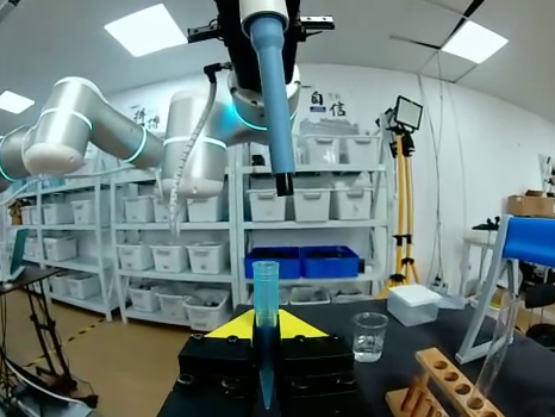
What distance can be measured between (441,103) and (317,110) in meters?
1.531

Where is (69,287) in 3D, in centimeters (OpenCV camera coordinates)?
(-234.7, 86.4, 201.0)

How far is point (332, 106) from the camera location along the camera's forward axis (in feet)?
7.828

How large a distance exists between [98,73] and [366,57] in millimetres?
2970

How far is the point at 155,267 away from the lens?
2039 millimetres

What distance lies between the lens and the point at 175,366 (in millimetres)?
1360

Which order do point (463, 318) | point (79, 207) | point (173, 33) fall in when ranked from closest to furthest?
point (463, 318), point (173, 33), point (79, 207)

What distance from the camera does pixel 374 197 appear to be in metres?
2.182

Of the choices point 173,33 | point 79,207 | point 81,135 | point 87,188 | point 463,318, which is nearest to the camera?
point 81,135

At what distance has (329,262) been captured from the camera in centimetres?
175.4

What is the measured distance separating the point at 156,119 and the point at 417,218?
3.020m

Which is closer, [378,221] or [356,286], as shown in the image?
[378,221]

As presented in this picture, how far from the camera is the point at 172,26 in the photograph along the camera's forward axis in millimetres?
1581

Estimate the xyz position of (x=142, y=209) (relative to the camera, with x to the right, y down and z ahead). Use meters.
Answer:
(-1.169, -0.006, 1.958)

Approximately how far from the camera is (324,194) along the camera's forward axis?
68.82 inches

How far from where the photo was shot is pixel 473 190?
2313 mm

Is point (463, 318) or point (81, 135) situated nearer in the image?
point (81, 135)

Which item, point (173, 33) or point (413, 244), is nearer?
point (173, 33)

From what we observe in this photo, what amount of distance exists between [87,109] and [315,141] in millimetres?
1684

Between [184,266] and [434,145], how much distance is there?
9.204 feet

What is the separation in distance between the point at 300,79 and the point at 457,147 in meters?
1.966

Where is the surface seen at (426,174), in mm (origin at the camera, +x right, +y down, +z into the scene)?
(1591, -378, 2324)

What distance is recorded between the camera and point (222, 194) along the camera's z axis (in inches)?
79.00
